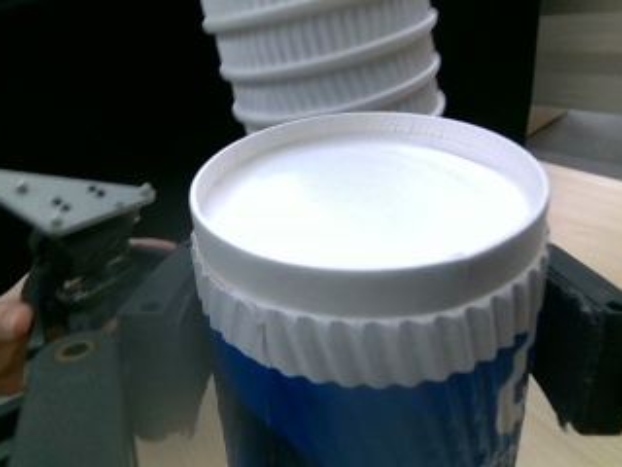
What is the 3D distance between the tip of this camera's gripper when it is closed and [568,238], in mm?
378

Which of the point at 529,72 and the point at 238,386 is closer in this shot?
the point at 238,386

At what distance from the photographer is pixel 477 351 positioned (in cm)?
6.0

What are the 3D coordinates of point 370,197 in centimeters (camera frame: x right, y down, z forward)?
(1.1, -0.6, 7.5)

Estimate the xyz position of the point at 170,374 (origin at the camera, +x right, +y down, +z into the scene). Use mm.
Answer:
(-24, 24, 73)

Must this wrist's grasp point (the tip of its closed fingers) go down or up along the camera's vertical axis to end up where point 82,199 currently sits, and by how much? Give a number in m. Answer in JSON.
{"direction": "up", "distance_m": 0.026}

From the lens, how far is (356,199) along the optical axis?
0.247 feet

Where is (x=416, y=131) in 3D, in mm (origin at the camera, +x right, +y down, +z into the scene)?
(23, -22, 92)

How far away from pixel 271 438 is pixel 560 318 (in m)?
0.06

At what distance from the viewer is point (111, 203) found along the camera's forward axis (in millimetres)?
248

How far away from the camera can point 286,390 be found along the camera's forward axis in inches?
2.49

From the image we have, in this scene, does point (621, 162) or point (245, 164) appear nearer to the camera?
point (245, 164)

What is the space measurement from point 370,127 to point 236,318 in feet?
0.18

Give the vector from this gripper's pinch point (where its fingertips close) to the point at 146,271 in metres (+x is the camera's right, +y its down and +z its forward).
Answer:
(-0.119, 0.018, 0.166)

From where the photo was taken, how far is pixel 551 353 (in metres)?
0.08

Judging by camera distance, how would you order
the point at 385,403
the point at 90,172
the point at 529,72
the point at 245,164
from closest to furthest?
the point at 385,403
the point at 245,164
the point at 90,172
the point at 529,72

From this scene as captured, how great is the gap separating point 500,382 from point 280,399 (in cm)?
3.4

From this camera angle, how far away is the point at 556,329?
7.8cm

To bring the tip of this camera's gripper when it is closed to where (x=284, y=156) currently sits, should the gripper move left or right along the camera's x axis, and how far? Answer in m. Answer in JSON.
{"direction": "left", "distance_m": 0.018}

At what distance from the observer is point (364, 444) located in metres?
0.06

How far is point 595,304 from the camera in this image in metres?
0.07

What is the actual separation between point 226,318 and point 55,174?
1262mm

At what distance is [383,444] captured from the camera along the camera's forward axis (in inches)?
2.49

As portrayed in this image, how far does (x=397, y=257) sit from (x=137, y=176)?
1.28 metres

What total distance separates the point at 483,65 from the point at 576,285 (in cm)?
134.7

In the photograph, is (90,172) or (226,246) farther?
(90,172)

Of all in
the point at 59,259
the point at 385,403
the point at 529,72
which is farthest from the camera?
the point at 529,72
